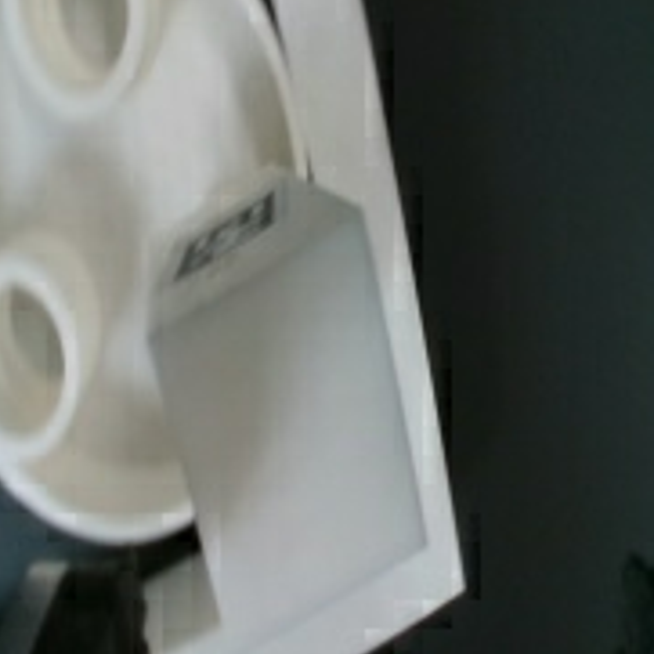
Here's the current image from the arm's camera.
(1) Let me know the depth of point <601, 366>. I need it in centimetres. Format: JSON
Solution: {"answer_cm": 19.4}
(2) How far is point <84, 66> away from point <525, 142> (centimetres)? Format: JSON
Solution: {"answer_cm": 13.1}
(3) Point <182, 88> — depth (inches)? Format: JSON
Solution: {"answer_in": 6.4}
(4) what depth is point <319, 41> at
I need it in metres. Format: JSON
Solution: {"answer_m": 0.143}
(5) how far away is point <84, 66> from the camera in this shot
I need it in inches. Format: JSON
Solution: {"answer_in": 6.2}
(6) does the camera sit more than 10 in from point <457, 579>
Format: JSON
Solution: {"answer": false}
